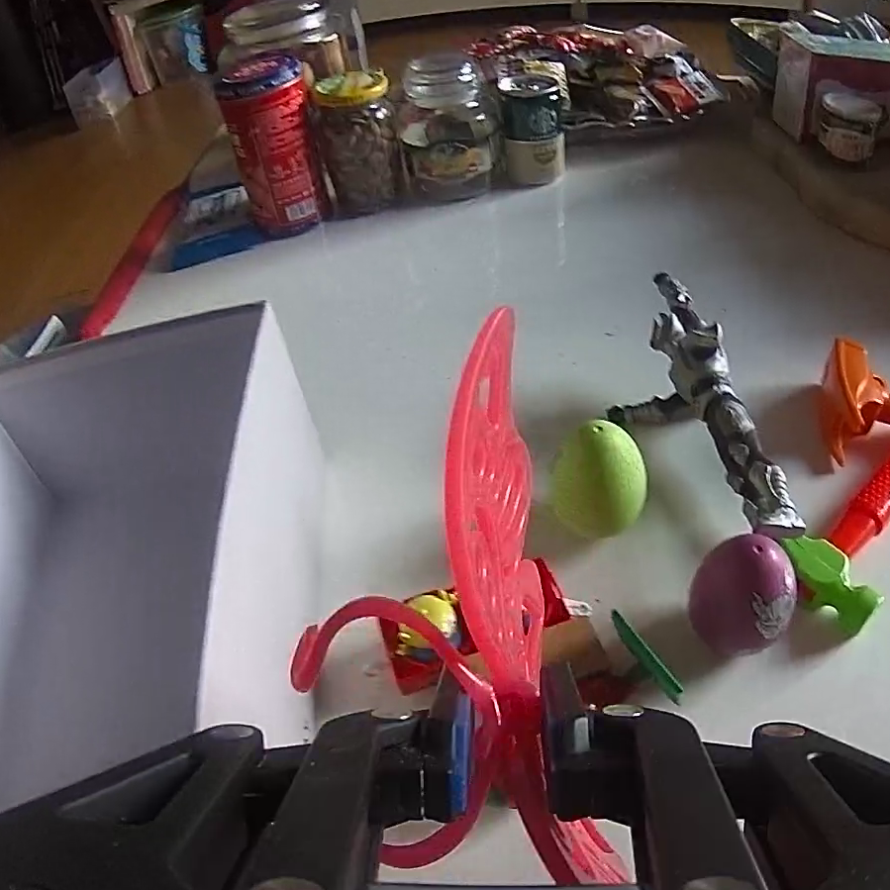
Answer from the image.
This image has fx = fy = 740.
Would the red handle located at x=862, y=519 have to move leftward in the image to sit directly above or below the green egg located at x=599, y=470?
Yes

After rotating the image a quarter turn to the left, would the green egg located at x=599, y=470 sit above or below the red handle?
Below

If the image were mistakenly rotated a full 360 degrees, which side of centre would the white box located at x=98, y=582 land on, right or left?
Left

